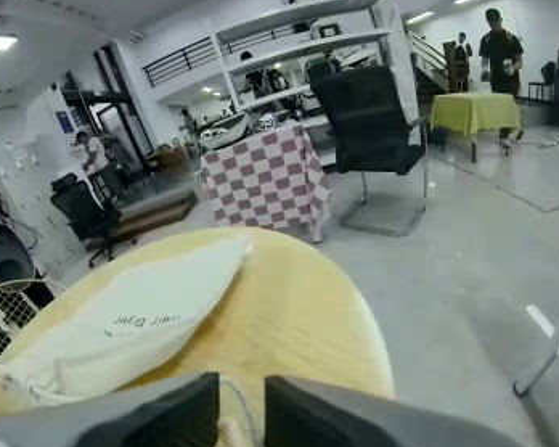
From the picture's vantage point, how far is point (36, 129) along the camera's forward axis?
106.21 inches

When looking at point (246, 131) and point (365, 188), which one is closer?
point (246, 131)

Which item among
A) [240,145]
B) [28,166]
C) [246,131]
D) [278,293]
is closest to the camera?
[278,293]

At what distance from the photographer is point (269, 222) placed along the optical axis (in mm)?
1584

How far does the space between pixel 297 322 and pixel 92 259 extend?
3.168 metres

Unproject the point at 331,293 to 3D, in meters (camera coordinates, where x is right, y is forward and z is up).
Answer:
(0.055, 0.246, -0.071)

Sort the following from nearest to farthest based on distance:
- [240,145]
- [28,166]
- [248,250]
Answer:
[248,250], [240,145], [28,166]

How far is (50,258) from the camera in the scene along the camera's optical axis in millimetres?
2311

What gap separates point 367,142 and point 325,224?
0.672 m

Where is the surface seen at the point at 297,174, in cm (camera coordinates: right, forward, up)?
(11.0, 143.5, 28.6)

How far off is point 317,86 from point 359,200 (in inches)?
40.97

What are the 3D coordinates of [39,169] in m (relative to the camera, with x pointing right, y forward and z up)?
(-3.248, 2.403, 0.875)

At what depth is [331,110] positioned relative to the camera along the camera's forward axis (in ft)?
4.640

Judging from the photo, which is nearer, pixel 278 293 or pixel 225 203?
pixel 278 293

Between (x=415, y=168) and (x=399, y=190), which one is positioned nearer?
(x=399, y=190)

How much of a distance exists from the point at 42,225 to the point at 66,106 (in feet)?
8.635

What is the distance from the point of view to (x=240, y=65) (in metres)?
2.307

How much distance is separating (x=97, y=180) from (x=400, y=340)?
5012mm

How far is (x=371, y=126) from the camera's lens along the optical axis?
1337 mm

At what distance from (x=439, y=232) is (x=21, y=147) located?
460.0 centimetres

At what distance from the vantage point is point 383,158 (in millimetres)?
1387

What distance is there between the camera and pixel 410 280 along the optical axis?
117.5 centimetres

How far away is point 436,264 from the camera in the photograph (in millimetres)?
1223
